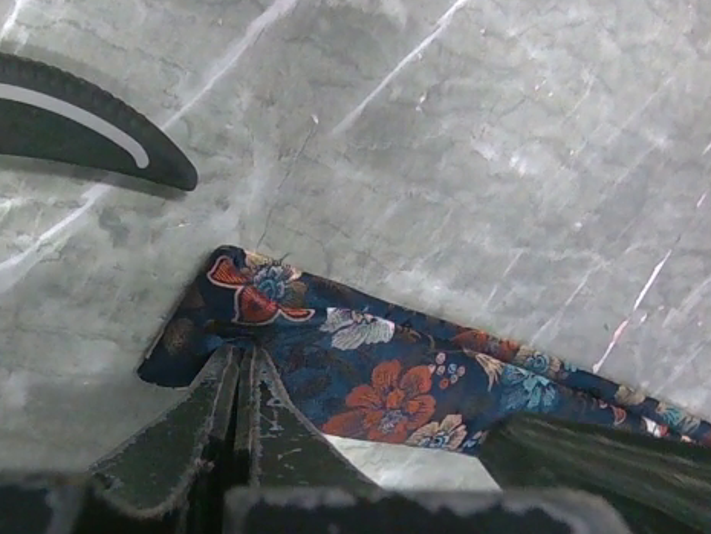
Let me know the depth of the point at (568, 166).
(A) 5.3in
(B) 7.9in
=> B
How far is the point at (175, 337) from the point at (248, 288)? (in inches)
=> 0.8in
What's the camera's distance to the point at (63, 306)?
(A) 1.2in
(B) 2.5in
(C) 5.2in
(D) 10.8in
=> C
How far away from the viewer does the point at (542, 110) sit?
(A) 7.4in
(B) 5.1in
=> A
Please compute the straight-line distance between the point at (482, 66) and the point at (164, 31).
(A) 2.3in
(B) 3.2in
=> B
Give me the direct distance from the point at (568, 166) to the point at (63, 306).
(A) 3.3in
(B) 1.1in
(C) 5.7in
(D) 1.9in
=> C
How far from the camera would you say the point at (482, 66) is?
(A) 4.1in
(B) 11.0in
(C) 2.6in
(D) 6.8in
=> D
